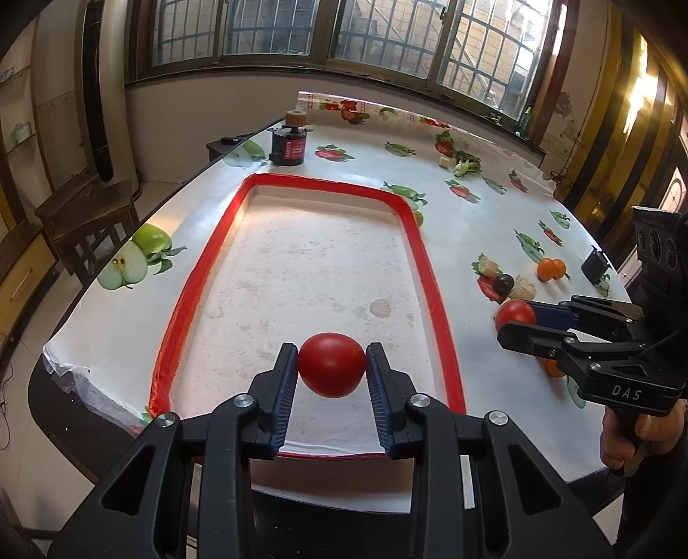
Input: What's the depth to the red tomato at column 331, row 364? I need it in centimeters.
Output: Approximately 11.2 centimeters.
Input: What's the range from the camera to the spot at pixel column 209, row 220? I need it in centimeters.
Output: Approximately 27.9 centimeters.
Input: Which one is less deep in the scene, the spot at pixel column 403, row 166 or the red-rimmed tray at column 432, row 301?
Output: The red-rimmed tray at column 432, row 301.
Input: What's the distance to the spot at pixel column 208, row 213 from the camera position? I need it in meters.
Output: Approximately 0.286 meters.
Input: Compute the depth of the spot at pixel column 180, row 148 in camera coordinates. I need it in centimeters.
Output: Approximately 145.3 centimeters.
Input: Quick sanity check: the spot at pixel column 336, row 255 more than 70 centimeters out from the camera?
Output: No.
